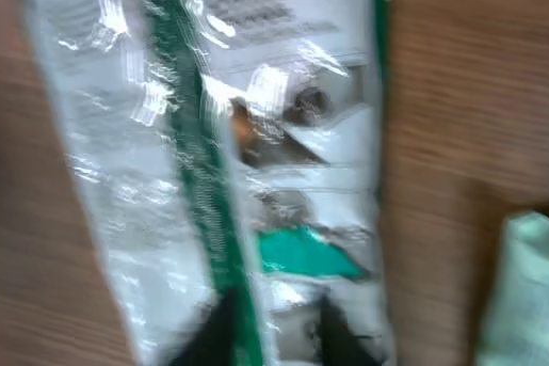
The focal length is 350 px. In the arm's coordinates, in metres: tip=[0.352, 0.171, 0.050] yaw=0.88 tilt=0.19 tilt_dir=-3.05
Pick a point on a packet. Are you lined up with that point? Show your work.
Packet: at (205, 142)
Where the gripper would land: (294, 213)
Error right in the image ≈ -0.039 m
Error up in the image ≈ 0.030 m
Image right, in the arm's axes = (cos(yaw), sin(yaw)) = (cos(0.88), sin(0.88)) = (0.637, 0.771)
Image up, in the arm's axes = (-sin(yaw), cos(yaw)) = (-0.771, 0.637)
Move = error right × image right + error up × image up = -0.039 × (0.637, 0.771) + 0.030 × (-0.771, 0.637) = (-0.048, -0.011) m
Target = tip + move = (0.352, 0.171) + (-0.048, -0.011) = (0.304, 0.160) m
Distance to move = √((-0.048)² + (-0.011)²) = 0.049 m
Lined up (within 0.02 m)? 0.049 ≥ 0.02, so no
